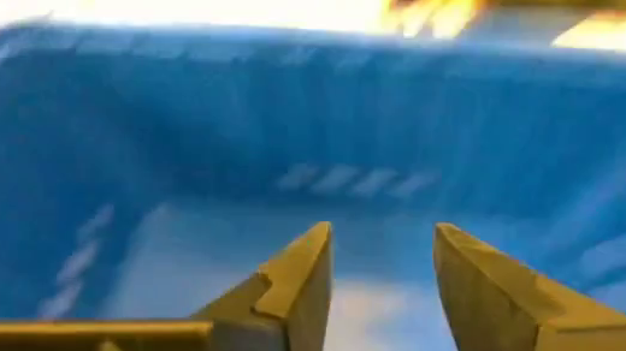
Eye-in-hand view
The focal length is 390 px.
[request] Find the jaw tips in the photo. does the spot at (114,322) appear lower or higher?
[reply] lower
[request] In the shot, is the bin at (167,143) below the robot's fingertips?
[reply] no
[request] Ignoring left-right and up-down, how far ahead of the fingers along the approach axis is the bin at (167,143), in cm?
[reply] 19.3 centimetres
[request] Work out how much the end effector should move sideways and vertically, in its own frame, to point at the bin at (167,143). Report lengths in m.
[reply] 0.151 metres to the left; 0.027 metres down
